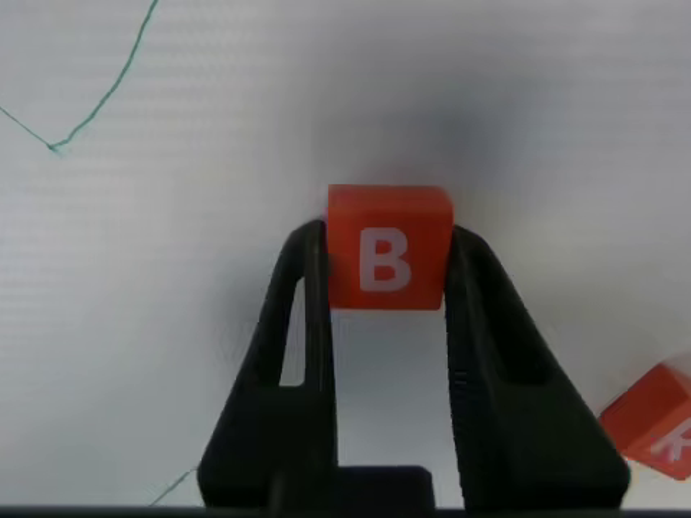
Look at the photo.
[request] Give me the range from the camera to the spot at pixel (128, 43). No need to be exact. Say it as you would aloud.
[reply] Ten centimetres
[request] From where this photo was taken, how far away is the spot at pixel (222, 291)? No need to be exact. Say it as you would aloud.
[reply] Fourteen centimetres
[request] Calculate the distance from the spot at pixel (222, 291) to the spot at pixel (536, 406). No need to be exact. Say it as you would aloud.
[reply] Nine centimetres
